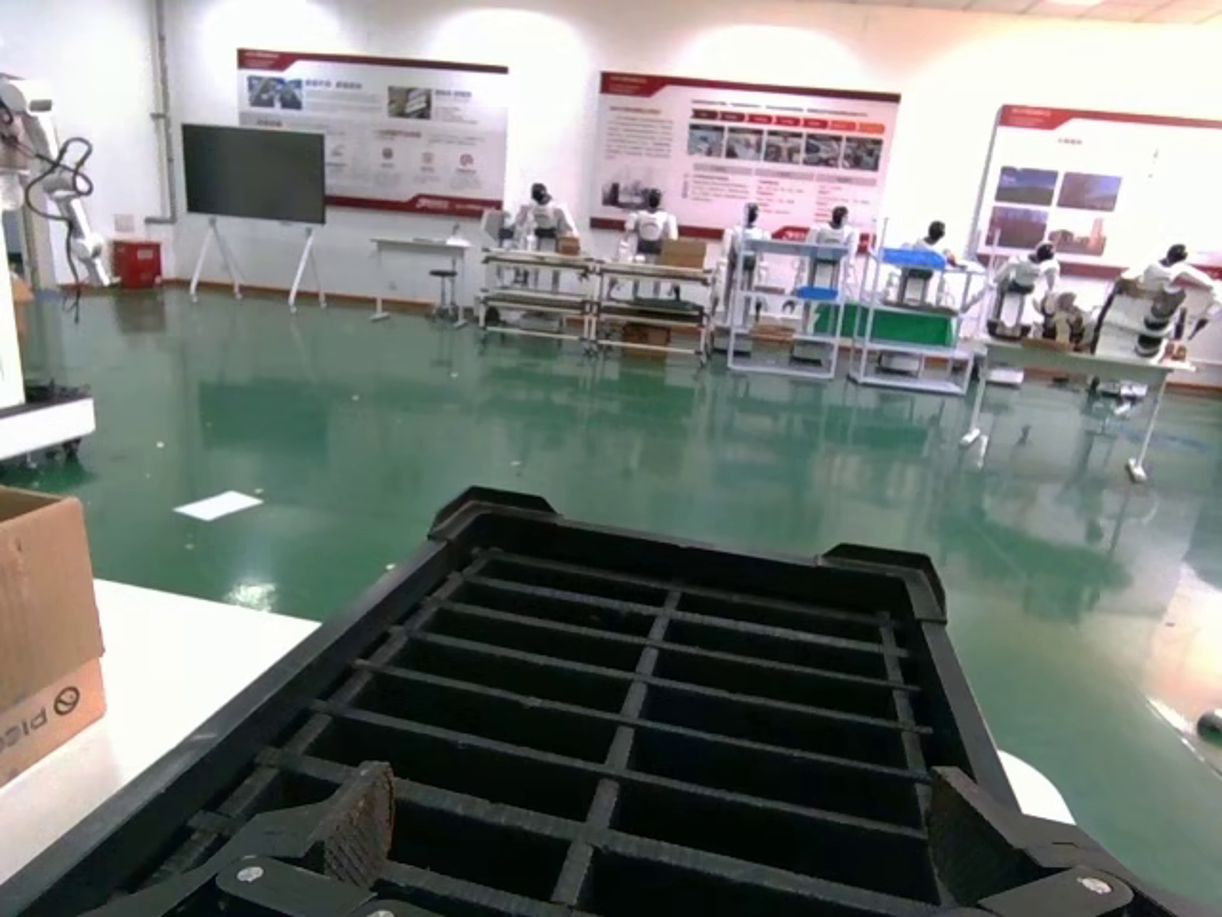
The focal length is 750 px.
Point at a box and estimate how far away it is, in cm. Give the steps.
Location: (37, 610)
Edges: (52, 495), (52, 751)
Apparent size = 751 - 495 = 256 px
True size: about 17.0 cm
Depth = focal length * true size / apparent size = 750 * 17.0 / 256 = 49.8 cm
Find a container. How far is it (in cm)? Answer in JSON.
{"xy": [671, 631], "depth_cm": 47.4}
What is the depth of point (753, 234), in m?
5.56
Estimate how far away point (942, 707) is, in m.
0.37
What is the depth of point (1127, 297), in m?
4.00
